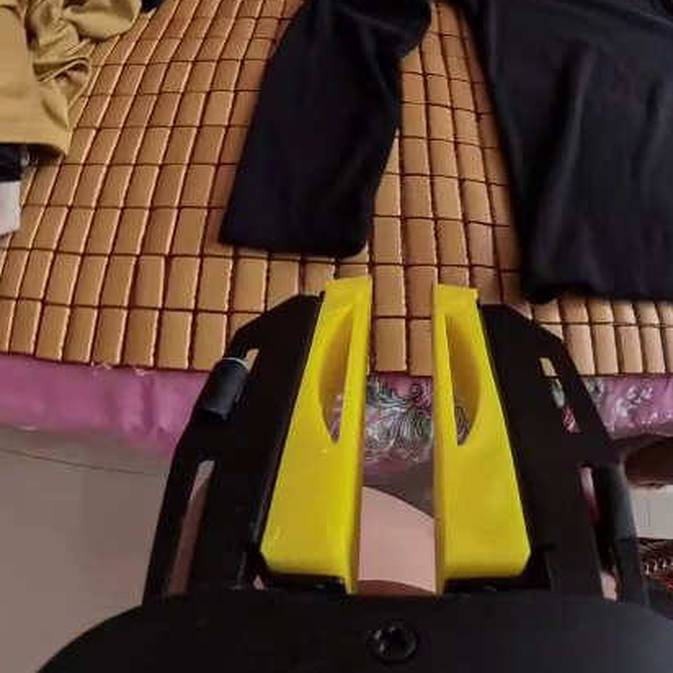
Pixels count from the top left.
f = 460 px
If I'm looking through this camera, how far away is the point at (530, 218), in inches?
Estimated at 13 in.
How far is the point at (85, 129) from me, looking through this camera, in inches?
The depth is 14 in.
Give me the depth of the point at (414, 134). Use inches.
Looks like 14 in.
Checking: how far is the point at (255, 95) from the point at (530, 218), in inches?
Straight line: 10 in.
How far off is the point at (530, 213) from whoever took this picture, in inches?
I'd say 13 in.
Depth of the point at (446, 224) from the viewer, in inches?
13 in.
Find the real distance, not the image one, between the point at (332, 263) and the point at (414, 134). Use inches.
About 5 in apart.
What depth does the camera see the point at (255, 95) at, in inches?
About 14 in from the camera.
